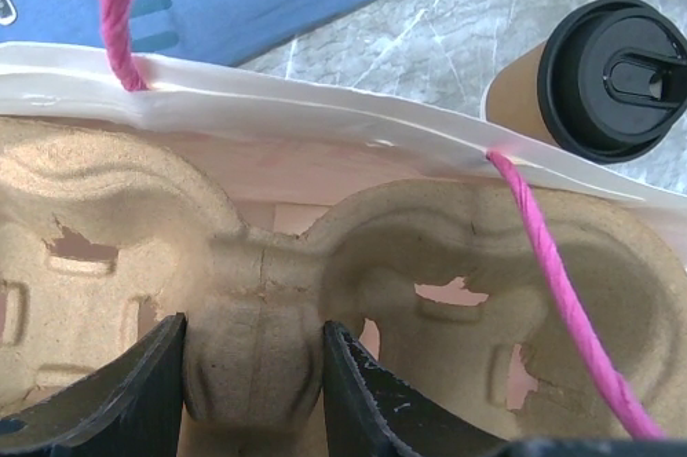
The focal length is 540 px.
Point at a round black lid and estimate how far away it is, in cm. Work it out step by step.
Pixel: (618, 66)
Endpoints: (552, 33), (670, 128)
Size in pixels = √((670 − 552)² + (128 − 33)²) = 151 px
Real size ≈ 8.2 cm
Distance = focal length × real size ÷ size in pixels = 540 × 8.2 ÷ 151 = 29.3 cm
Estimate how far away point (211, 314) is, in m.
0.133
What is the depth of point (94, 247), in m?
0.160
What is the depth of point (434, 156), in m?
0.144
